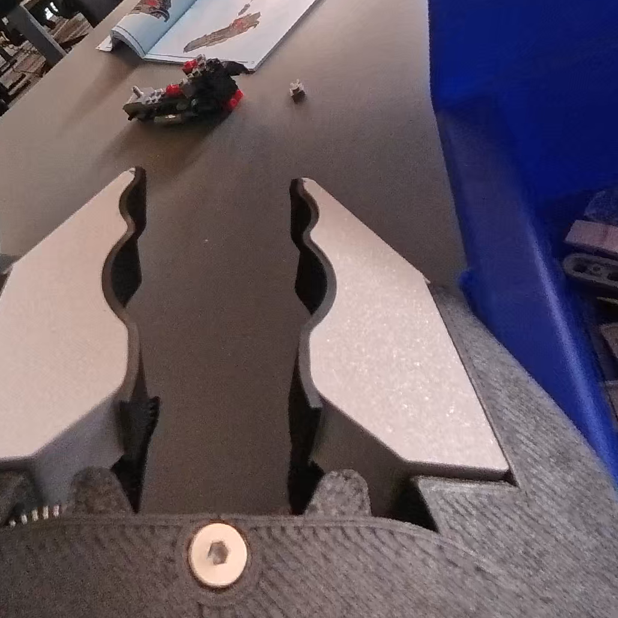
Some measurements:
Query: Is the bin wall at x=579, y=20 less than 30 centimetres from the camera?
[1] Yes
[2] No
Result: 1
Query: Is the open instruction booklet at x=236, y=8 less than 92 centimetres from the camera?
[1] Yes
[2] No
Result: 1
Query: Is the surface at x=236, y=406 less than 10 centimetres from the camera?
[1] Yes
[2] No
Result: 2
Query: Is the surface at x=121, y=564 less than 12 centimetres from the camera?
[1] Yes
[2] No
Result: 1
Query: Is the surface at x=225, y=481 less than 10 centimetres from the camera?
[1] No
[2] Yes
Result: 1
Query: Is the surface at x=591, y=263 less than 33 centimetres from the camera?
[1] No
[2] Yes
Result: 2
